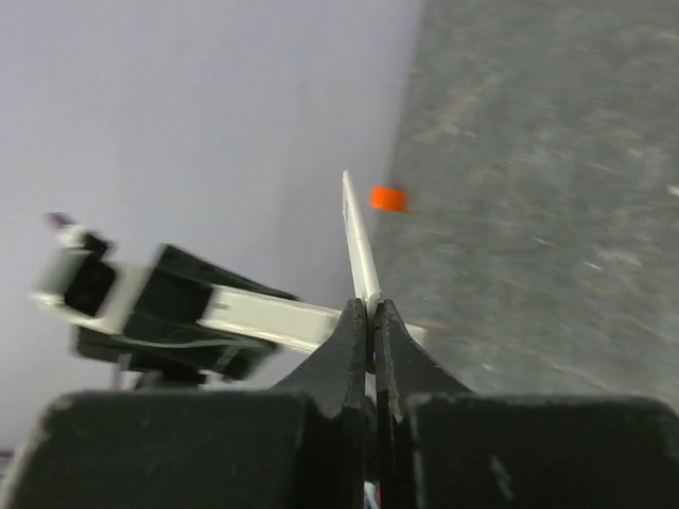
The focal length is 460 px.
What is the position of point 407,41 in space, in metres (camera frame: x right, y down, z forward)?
(0.110, -0.340, 0.724)

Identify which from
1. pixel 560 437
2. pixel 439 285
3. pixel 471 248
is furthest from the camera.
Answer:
pixel 439 285

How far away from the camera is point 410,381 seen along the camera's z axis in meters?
0.08

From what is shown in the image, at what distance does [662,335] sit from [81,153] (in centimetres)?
74.6

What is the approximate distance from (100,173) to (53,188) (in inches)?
2.61

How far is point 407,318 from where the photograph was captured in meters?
0.60

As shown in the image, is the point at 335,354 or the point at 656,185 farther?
the point at 656,185

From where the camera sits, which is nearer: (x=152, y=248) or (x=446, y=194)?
(x=446, y=194)

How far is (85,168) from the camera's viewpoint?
2.314 ft

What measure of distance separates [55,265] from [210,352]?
126mm

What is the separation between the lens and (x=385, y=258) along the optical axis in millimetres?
697

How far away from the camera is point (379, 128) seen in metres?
0.80

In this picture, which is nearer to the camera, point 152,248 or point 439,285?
point 439,285

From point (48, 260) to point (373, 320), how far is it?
755mm

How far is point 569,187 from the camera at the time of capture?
1.163 feet

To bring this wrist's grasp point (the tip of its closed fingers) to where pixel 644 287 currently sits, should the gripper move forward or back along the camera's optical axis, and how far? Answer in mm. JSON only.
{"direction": "forward", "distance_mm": 131}

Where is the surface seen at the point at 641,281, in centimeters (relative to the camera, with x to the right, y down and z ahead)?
(19.8, 1.8, 28.3)

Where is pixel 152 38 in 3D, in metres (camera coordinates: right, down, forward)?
(-0.266, -0.309, 0.678)

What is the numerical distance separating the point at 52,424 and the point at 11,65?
0.79 metres

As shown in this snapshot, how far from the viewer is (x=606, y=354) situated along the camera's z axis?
0.989 feet

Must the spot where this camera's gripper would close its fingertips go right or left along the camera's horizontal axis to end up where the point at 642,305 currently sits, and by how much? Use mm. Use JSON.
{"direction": "right", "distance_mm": 185}

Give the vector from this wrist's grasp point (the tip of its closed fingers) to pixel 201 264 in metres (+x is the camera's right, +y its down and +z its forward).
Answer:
(-0.116, -0.009, 0.213)

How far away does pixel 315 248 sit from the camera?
2.724 feet

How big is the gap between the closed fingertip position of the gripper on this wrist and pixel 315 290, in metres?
0.71

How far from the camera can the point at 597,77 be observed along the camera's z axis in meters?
0.34

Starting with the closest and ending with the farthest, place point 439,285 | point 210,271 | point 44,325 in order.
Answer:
point 210,271 < point 439,285 < point 44,325

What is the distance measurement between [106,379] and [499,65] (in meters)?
0.77
